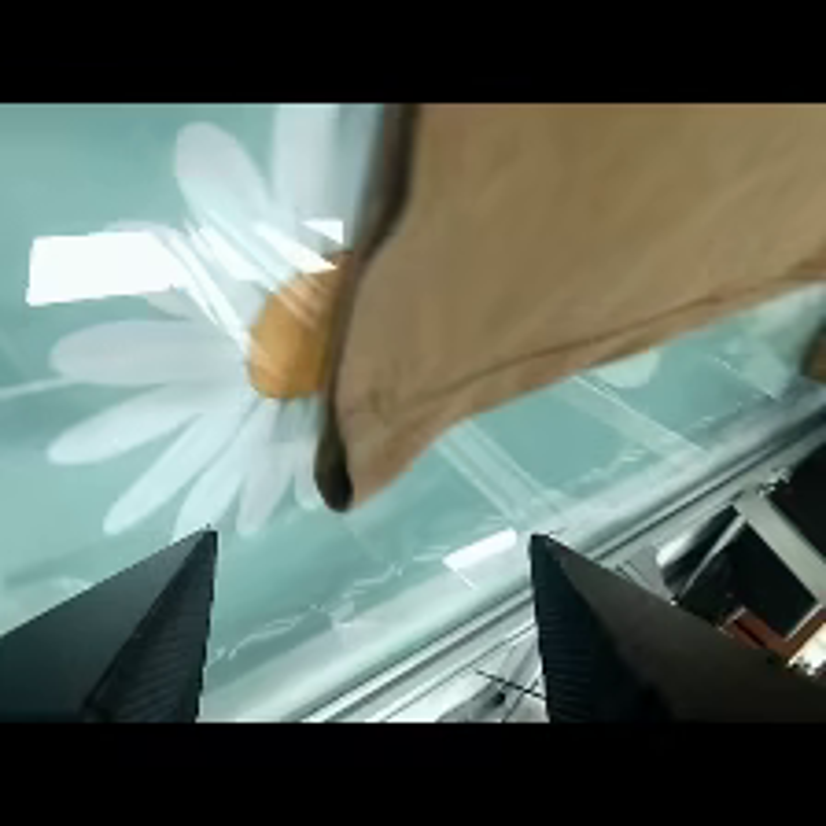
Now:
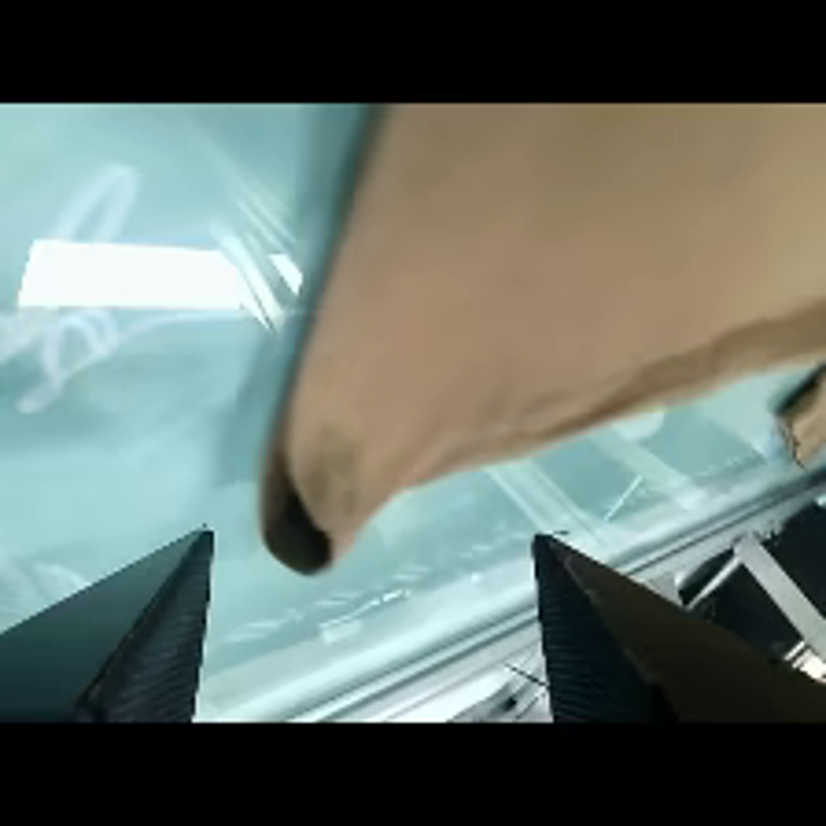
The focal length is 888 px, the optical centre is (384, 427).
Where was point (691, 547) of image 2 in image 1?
[680, 513]
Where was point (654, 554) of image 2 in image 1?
[634, 529]
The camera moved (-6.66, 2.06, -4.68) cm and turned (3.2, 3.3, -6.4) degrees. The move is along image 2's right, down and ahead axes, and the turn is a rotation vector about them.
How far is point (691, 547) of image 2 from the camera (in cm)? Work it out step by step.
Same point in image 1: (680, 513)
Lens distortion: small
Without the rotation = (680, 513) rotated by (-3.2, -3.3, 6.4) degrees = (612, 591)
Shift in x = 612 - 691 = -79 px
Pixels from centre = 612 - 384 = 228 px
Depth = (focal length * move right - pixels from centre * move ahead) / shift = (888 * (-6.66) - 228 * (-4.68)) / (-79) = (-5914.08 - (-1067.04)) / (-79) = -4847.04 / (-79) = 61.4 cm
